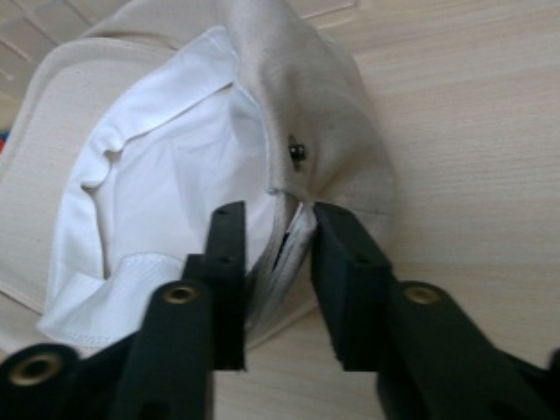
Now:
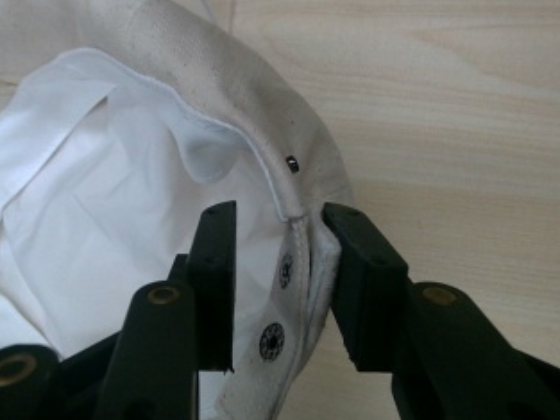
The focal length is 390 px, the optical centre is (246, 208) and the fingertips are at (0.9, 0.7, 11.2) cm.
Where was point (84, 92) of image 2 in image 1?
[219, 70]
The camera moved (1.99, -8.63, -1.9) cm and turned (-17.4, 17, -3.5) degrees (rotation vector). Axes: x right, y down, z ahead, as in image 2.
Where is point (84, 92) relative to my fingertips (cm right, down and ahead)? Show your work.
In image 1: (219, 70)
Lens distortion: small
Corrected for the turn = (219, 70) rotated by (17.4, -17, 3.5) degrees = (94, -109)
Disparity in y = -109 − 92 = -201 px
Pixels from centre = -109 − 208 = -317 px
Depth = (focal length × move down − pixels from centre × move ahead) / disparity = (390 × (-8.63) − (-317) × (-1.9)) / (-201) = (-3365.7 − 602.3) / (-201) = -3968 / (-201) = 19.7 cm
Right of the camera = (x − centre x) × depth / focal length = (84 − 246) × 19.7 / 390 = -8.2 cm
Down from the camera = (y − centre y) × depth / focal length = (92 − 208) × 19.7 / 390 = -5.9 cm
Offset = (right, down, depth) − fingertips = (-8.2, -5.9, 19.7) − (0.9, 0.7, 11.2) = (-9.1, -6.6, 8.5) cm
Would the fingertips close on that exact spot? no
